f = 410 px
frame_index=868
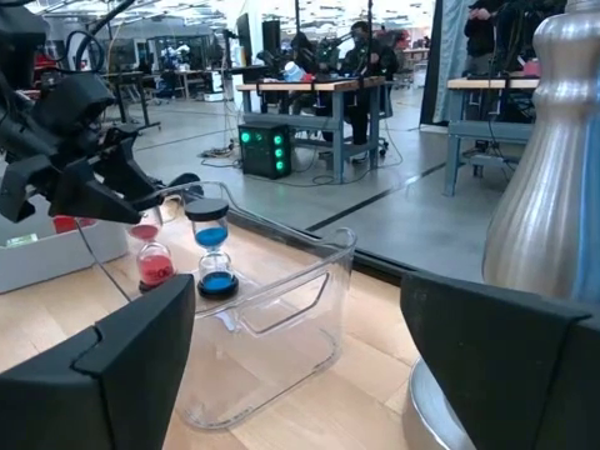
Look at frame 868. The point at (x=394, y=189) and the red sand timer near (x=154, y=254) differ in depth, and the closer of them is the red sand timer near (x=154, y=254).
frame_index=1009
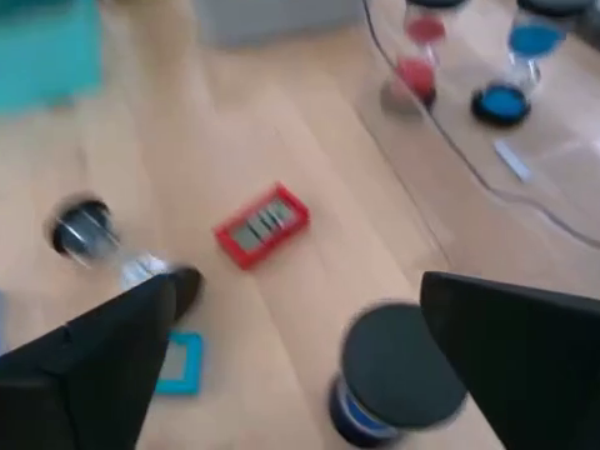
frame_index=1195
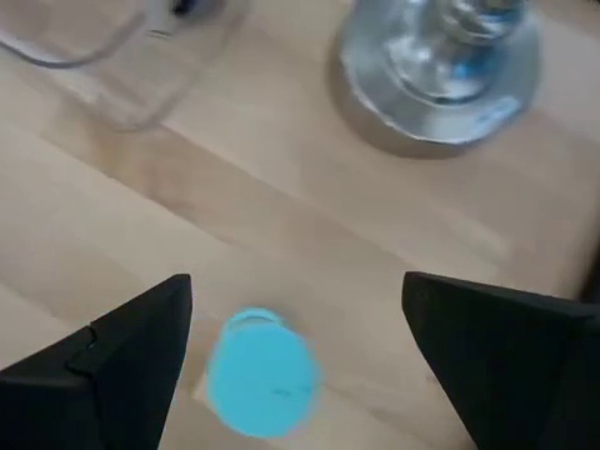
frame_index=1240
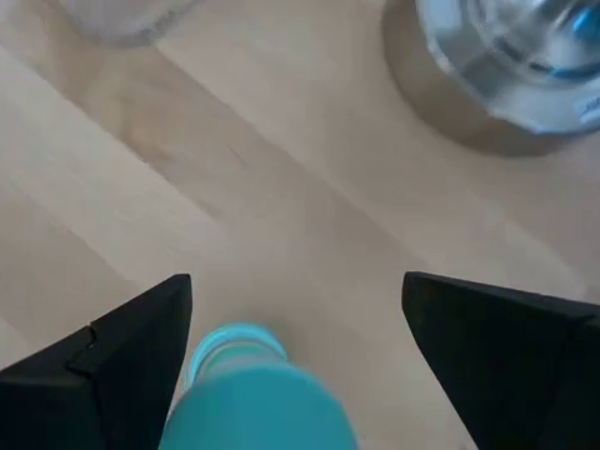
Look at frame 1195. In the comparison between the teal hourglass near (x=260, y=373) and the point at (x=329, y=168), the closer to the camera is the teal hourglass near (x=260, y=373).
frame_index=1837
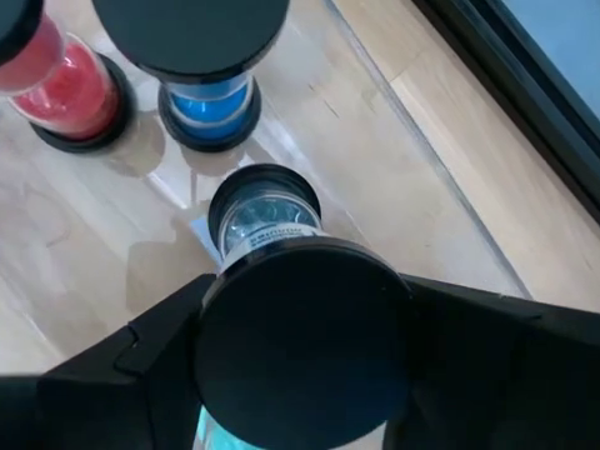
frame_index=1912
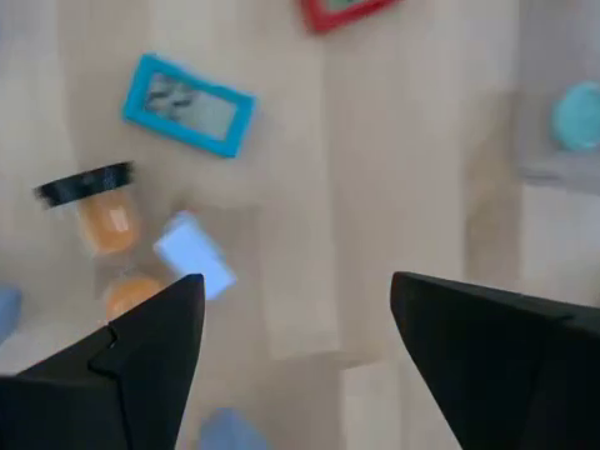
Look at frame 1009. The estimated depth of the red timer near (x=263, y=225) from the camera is 28.6cm.
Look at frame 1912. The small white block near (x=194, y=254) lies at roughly 17.2cm from the camera.
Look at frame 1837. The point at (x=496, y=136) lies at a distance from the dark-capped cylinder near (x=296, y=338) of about 18.5cm.
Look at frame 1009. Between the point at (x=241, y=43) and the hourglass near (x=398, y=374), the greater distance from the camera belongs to the point at (x=241, y=43).
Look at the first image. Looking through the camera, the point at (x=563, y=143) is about 18.8cm away.
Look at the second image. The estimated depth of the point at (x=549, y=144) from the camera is 34.0cm.
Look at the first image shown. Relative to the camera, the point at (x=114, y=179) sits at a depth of 41.7cm.
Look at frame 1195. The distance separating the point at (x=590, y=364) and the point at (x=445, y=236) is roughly 22.7cm.
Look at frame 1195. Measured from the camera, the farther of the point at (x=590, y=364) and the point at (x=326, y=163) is the point at (x=326, y=163).
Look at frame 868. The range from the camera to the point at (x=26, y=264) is 46.4cm.
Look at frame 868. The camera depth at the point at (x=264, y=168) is 359.9cm.
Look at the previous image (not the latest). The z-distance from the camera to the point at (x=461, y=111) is 21.5cm.
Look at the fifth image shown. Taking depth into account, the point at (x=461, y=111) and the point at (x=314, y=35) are 8.5cm apart.
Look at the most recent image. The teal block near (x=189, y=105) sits 20.9cm from the camera.
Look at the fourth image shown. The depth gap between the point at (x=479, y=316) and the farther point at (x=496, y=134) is 11.7cm.
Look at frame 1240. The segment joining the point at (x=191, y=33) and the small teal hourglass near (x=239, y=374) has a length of 17.6cm.
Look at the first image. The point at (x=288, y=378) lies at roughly 32.8cm from the camera.
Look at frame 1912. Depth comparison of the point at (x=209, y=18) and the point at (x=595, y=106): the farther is the point at (x=595, y=106).
